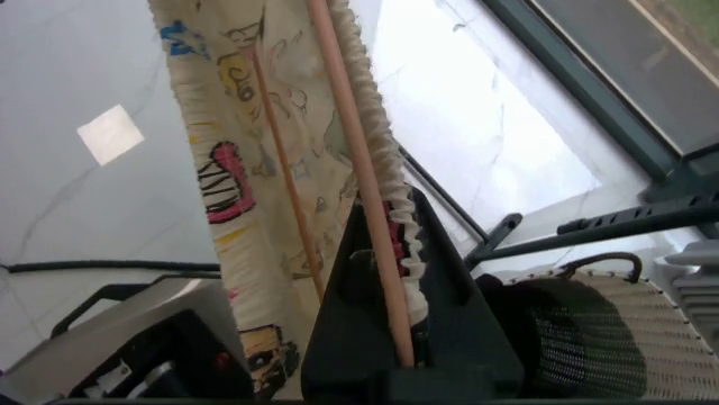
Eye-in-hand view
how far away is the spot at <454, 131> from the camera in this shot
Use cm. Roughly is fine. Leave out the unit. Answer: 123
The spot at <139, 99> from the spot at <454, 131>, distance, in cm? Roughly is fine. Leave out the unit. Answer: 105
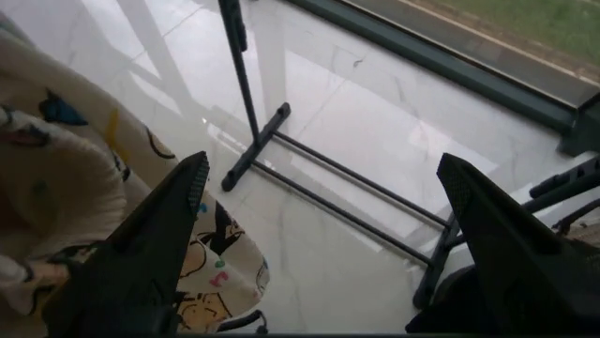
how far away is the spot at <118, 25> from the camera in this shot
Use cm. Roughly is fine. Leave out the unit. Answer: 148
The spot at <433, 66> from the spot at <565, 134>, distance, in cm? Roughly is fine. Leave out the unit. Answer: 58
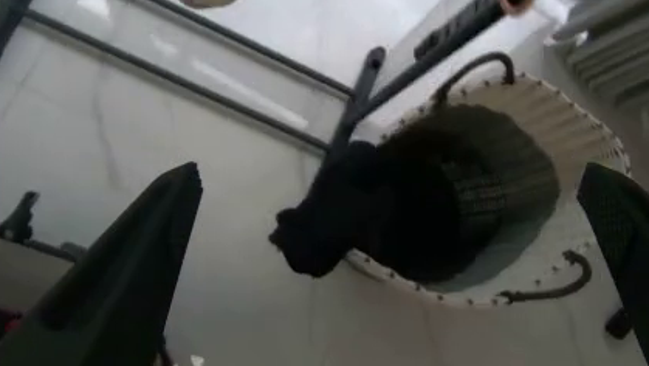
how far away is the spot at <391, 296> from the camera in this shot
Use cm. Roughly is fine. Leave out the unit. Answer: 121
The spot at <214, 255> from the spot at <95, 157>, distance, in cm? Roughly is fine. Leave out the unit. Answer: 33
